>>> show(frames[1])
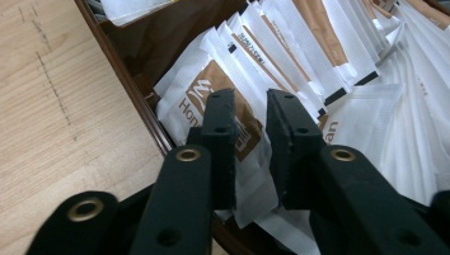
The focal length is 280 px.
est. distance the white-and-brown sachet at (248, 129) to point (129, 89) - 4.3 centimetres
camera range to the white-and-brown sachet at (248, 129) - 10.0 centimetres
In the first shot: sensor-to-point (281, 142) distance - 8.2 centimetres
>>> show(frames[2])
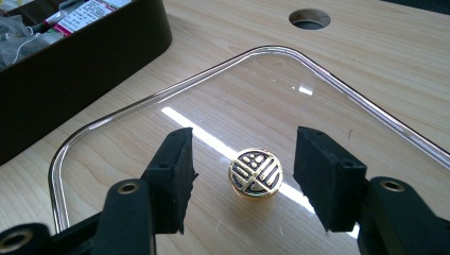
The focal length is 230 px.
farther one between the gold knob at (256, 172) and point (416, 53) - point (416, 53)
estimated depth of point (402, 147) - 17.4 centimetres
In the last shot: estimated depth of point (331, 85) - 21.6 centimetres
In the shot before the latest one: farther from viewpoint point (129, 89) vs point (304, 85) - point (304, 85)
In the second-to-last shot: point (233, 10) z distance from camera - 13.8 centimetres
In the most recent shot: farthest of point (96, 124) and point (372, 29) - point (372, 29)
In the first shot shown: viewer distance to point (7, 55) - 18.1 centimetres
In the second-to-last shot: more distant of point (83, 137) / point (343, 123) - point (83, 137)
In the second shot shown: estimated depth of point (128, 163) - 18.2 centimetres
